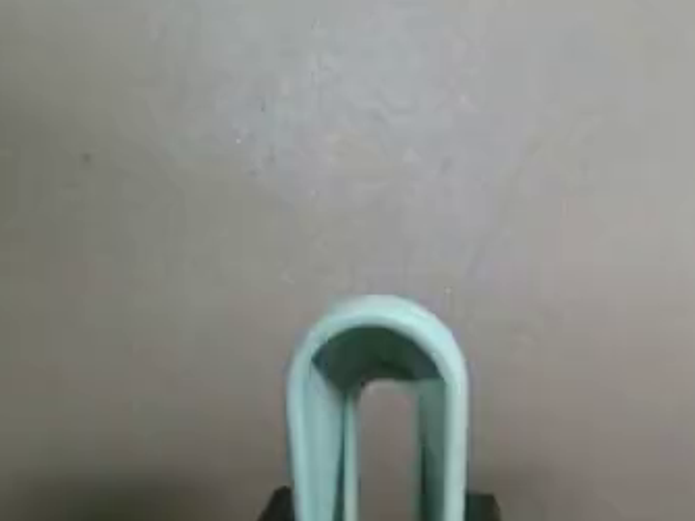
The camera sees the surface at [171, 1] at a depth of 26.5 centimeters.
By my estimate, the surface at [418, 293] is 23.9 centimeters from the camera.
The scene depth at the surface at [513, 140] is 24.1 centimeters.
Measured from the camera, the surface at [115, 179] is 25.9 centimeters away.
Relative to the camera, the surface at [347, 11] sits at a depth of 25.6 centimeters.
The straight-line distance between the surface at [218, 270] and the surface at [171, 1] is 8.9 centimeters.
